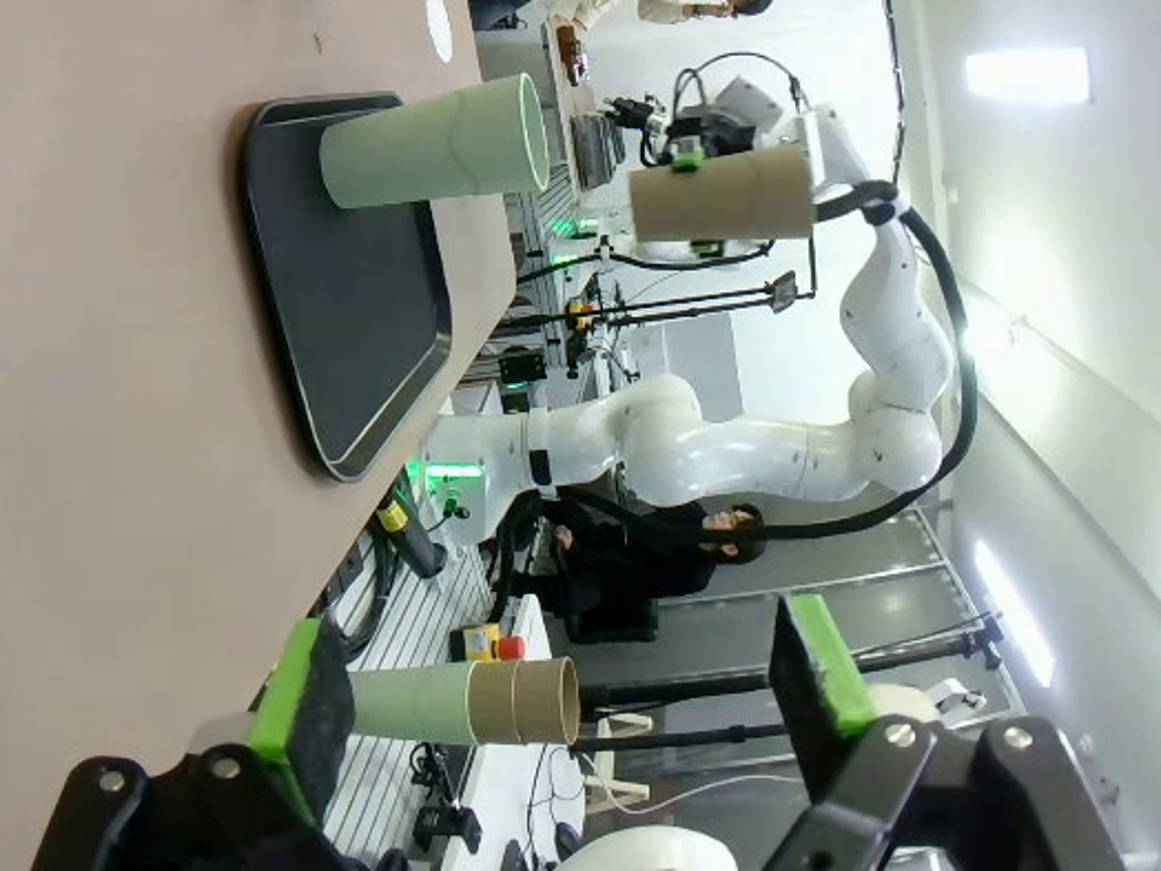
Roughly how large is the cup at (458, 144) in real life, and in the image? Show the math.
Actual size ≈ 17.1 cm
Edges: (321, 167), (544, 130)
Apparent size = √((544 − 321)² + (167 − 130)²) = 226 px
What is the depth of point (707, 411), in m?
2.590
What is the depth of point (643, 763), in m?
3.090
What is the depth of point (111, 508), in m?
0.312
